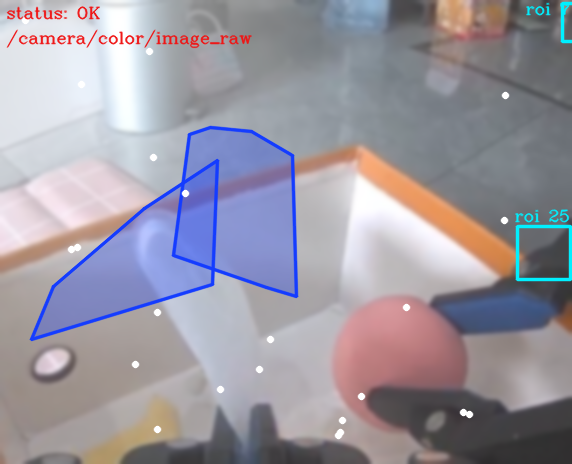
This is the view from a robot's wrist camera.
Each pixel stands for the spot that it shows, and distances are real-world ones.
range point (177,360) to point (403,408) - 15 cm
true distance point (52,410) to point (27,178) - 115 cm
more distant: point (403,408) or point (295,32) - point (295,32)
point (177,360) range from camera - 29 cm
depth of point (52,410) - 25 cm
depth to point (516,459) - 11 cm
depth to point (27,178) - 126 cm
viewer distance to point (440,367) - 18 cm
